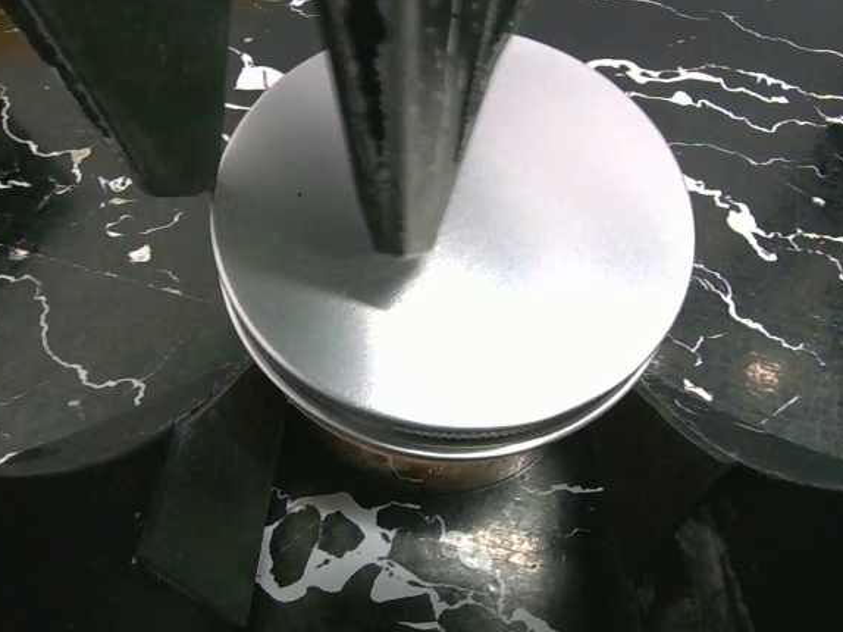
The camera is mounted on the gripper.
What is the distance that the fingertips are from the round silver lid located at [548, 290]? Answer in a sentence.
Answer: The distance from the fingertips to the round silver lid located at [548, 290] is 6.3 cm.
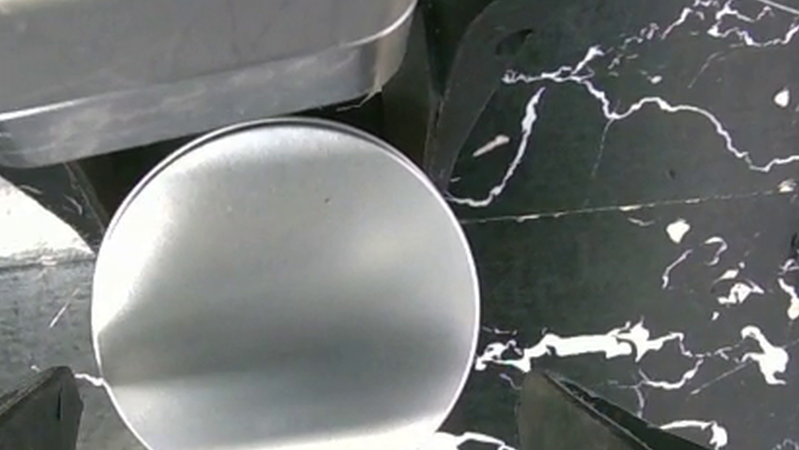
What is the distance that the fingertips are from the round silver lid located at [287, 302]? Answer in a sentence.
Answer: The distance from the fingertips to the round silver lid located at [287, 302] is 1.9 cm.
